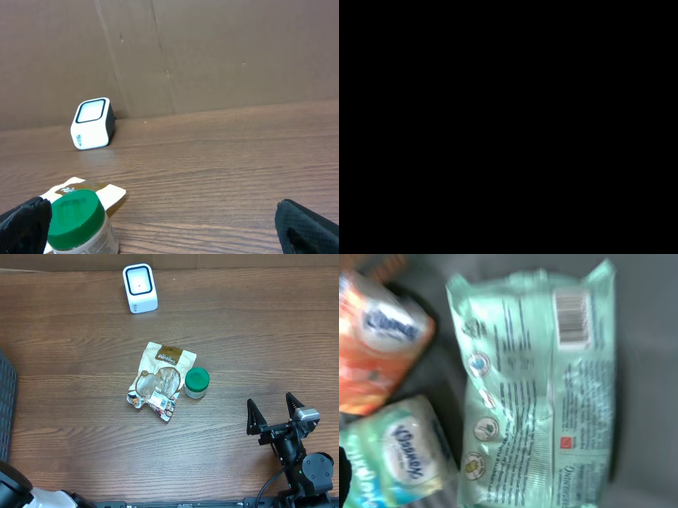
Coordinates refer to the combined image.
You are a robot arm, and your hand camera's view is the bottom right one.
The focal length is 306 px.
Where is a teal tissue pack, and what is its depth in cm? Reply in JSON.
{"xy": [394, 456], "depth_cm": 16.1}
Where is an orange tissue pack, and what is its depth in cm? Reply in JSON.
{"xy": [352, 343], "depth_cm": 14.7}
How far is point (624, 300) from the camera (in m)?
0.153
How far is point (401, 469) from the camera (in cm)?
16.0
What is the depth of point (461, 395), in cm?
18.2
